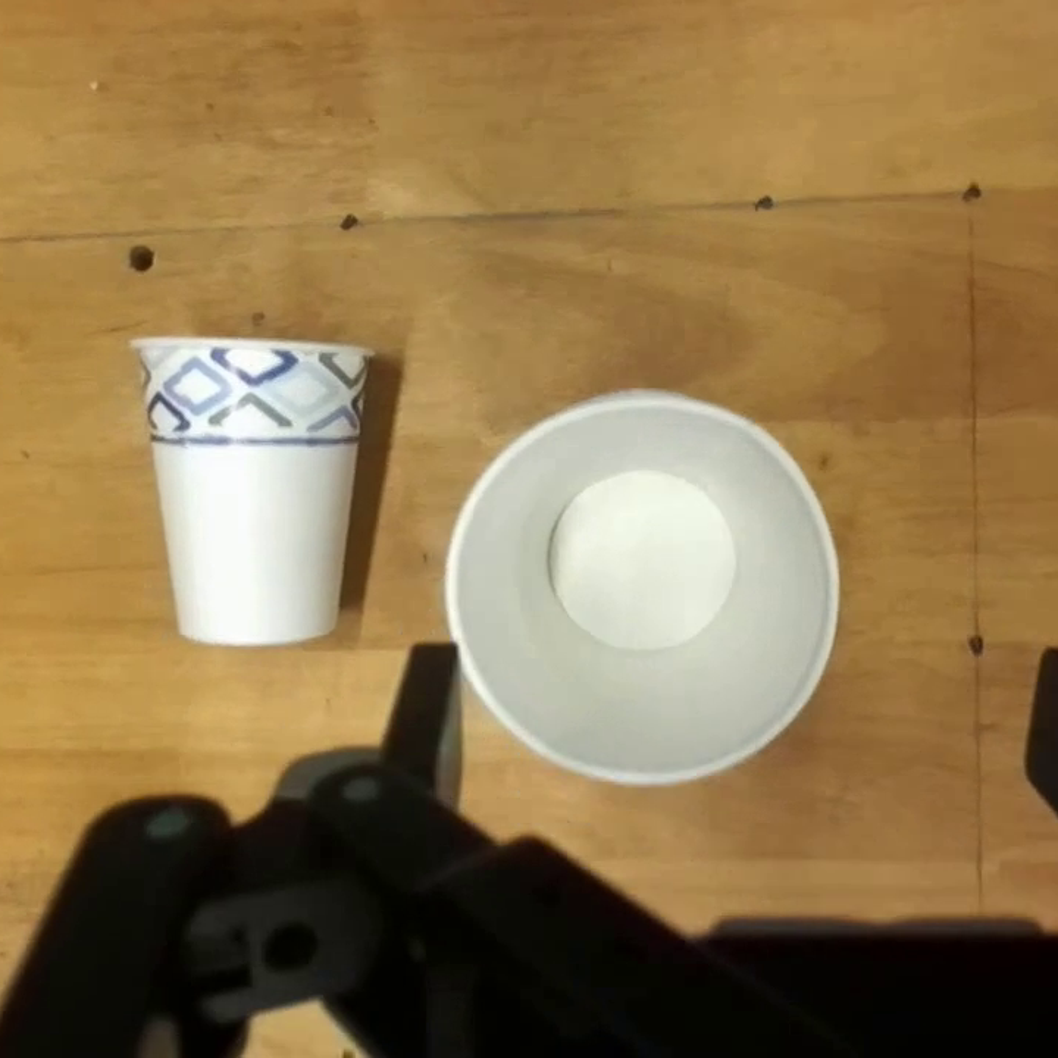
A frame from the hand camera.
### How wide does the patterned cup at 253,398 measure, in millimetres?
It measures about 59 mm.

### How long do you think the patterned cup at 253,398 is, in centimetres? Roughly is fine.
Maybe 9 cm.

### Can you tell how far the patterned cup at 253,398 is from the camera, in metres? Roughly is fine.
Maybe 0.32 m.

